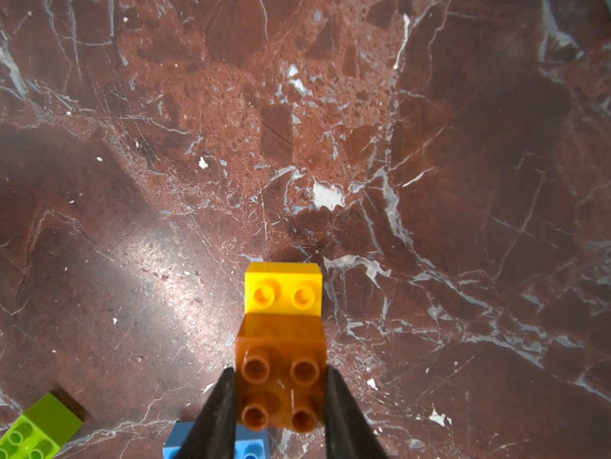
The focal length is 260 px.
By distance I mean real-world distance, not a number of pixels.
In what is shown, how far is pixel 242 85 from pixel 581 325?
0.252 meters

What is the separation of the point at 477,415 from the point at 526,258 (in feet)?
0.334

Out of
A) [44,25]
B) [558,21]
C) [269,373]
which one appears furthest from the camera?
[558,21]

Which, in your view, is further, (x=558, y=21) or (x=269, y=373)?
(x=558, y=21)

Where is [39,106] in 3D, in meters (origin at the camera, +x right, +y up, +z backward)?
(-0.162, 0.070, -0.141)

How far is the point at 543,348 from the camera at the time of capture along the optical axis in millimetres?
181

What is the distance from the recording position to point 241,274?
0.161 m

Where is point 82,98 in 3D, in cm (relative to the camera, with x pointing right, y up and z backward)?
(-13.5, 7.4, -14.3)

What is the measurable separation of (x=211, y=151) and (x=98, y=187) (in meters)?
0.075

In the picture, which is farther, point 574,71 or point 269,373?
point 574,71

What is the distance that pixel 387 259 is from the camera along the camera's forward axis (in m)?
0.167

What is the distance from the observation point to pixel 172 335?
0.163 m

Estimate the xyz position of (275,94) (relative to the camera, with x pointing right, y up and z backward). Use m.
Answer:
(-0.018, 0.074, -0.151)

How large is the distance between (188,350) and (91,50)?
0.182m

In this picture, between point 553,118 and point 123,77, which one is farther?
point 553,118

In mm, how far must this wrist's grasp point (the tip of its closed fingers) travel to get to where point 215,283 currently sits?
85

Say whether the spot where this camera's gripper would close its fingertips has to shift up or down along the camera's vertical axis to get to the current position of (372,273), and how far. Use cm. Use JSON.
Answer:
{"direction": "up", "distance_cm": 2.5}

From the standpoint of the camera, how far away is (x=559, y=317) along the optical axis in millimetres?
180

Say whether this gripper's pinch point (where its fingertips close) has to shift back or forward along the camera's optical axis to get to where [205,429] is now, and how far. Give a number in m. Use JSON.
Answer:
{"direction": "back", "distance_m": 0.031}

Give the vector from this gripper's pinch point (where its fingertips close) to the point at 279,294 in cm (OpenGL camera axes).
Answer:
(-0.1, 2.7, -0.9)

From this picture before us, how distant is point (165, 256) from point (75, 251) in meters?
0.059

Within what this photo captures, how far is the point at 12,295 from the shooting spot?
0.152 m

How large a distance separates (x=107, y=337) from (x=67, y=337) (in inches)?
1.11

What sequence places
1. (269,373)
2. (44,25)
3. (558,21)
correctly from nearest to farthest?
(269,373) < (44,25) < (558,21)

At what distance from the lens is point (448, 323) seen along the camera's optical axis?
0.175 m

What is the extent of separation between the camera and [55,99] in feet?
0.464

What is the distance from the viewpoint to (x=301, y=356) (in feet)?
0.276
